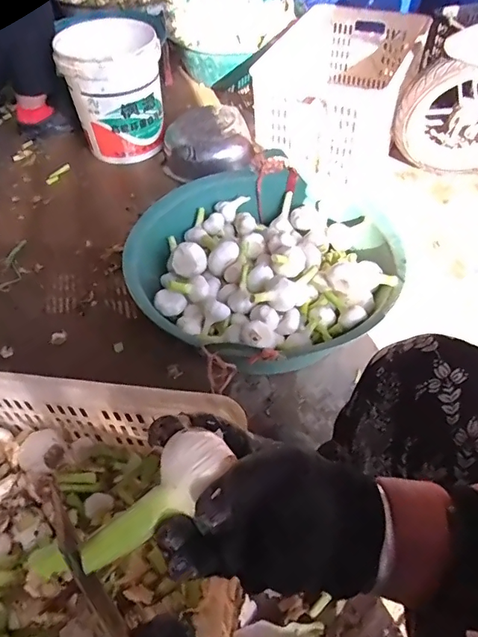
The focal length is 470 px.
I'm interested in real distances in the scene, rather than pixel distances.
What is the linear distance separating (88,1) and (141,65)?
972 millimetres

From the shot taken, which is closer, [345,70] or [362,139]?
[362,139]

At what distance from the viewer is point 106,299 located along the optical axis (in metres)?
1.116

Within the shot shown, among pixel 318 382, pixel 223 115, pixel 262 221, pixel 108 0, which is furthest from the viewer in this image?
pixel 108 0

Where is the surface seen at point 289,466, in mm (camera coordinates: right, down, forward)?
(26, 77, 241)

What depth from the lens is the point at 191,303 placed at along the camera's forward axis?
0.918 metres

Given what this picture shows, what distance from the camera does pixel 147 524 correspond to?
25.0cm

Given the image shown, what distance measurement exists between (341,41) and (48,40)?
99.9 centimetres

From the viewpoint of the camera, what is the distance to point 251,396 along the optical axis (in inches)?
36.59

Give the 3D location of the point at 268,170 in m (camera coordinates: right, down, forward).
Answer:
(0.073, -0.361, 1.137)

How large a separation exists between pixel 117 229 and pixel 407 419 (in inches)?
41.99

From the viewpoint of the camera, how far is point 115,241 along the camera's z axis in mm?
1249

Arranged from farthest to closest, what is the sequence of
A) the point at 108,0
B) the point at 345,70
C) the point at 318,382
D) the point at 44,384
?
the point at 108,0, the point at 345,70, the point at 318,382, the point at 44,384

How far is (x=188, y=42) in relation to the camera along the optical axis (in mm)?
1730

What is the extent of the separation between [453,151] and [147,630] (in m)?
1.580

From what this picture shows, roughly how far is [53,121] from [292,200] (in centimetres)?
97.8

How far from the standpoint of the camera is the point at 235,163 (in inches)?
57.32

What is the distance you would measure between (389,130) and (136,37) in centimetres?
80.3

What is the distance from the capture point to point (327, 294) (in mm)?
898

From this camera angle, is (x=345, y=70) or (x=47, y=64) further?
(x=345, y=70)

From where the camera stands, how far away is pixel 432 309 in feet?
4.114

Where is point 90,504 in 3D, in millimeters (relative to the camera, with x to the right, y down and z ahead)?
(-214, 267, 667)

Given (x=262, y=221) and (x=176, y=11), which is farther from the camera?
(x=176, y=11)
